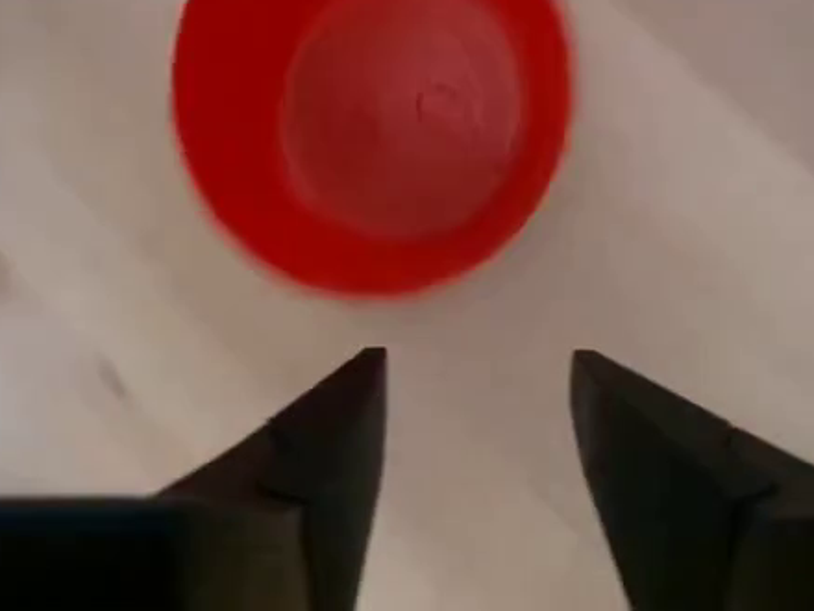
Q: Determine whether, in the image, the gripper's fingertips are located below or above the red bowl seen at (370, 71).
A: below
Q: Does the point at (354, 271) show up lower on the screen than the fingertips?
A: no
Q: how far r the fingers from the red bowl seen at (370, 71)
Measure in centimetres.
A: 14.0 centimetres
